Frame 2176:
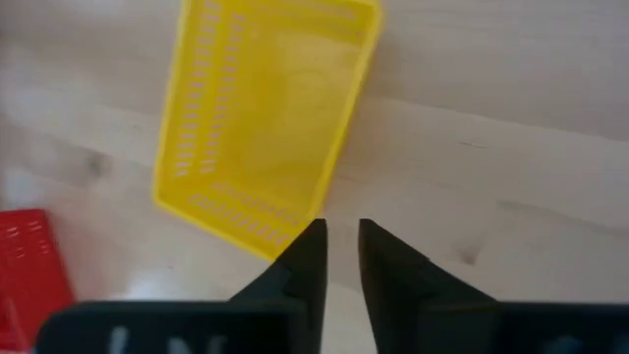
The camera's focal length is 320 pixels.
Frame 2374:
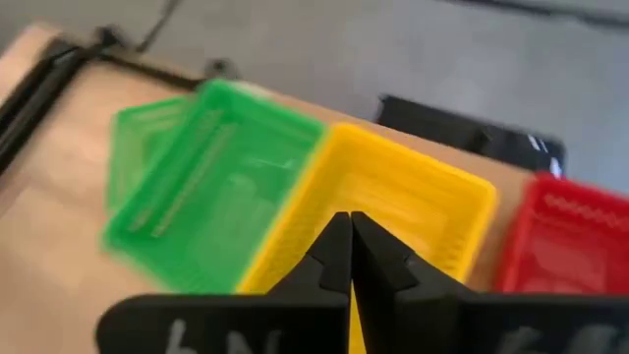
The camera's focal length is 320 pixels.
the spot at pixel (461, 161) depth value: 0.307 meters
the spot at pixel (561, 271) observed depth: 0.247 meters
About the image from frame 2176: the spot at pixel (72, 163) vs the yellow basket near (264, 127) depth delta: 0.098 meters
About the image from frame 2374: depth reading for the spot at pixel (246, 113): 0.286 meters
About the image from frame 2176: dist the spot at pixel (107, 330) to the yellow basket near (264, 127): 0.214 meters
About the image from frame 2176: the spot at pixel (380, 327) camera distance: 0.079 meters
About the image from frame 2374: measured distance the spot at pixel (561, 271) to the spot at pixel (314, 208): 0.205 meters
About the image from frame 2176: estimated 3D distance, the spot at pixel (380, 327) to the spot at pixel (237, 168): 0.198 meters
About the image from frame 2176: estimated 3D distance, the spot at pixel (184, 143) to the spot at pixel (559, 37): 0.236 meters
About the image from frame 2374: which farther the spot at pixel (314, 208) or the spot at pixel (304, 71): the spot at pixel (304, 71)
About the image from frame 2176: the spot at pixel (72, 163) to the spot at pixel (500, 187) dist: 0.406 meters
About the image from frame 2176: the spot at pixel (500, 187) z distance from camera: 0.196 meters
